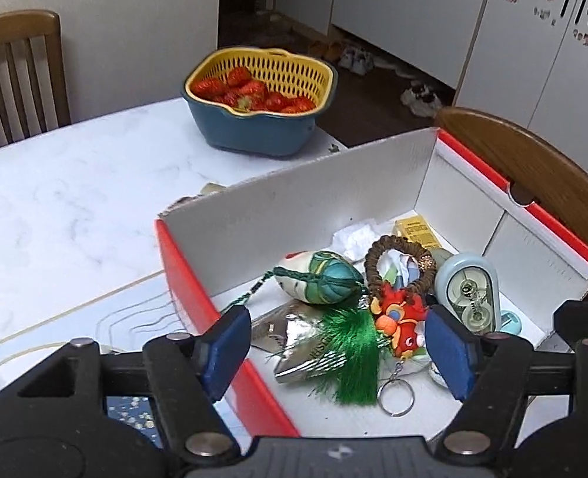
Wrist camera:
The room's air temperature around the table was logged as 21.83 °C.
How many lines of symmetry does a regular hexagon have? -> A regular hexagon has six lines of symmetry.
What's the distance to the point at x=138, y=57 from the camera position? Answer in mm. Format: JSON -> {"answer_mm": 1208}
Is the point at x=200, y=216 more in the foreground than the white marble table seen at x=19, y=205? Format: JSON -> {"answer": true}
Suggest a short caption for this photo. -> Robot gripper over assorted trinkets
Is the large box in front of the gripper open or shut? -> Open at the top
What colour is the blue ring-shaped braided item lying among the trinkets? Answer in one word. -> Brown
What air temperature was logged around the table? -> 21.83 °C
